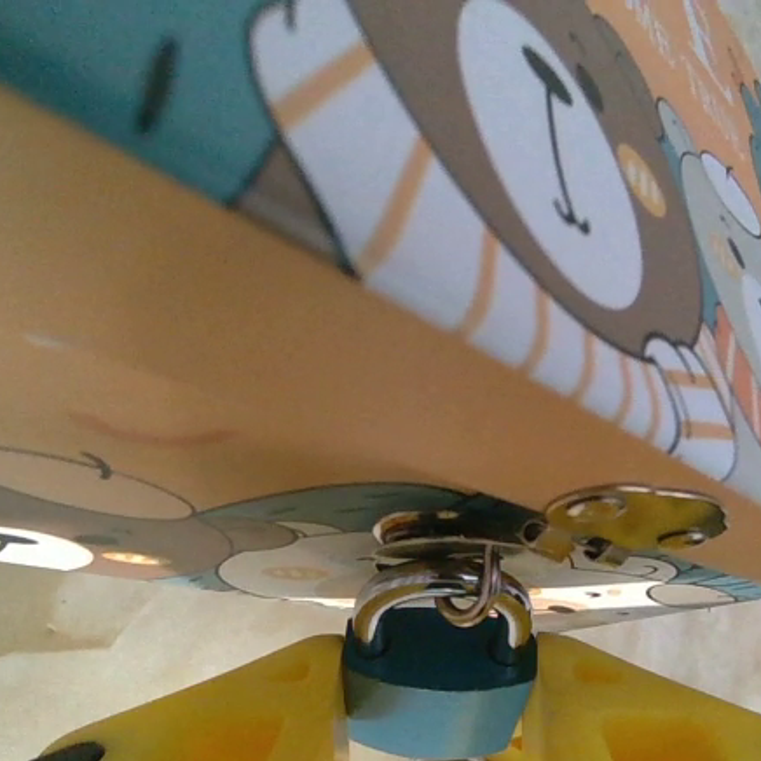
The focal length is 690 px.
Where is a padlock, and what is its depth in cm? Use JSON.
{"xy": [435, 688], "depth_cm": 8.1}
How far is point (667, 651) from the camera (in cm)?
26.2
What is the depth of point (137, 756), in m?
0.062
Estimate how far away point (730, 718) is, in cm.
7.0
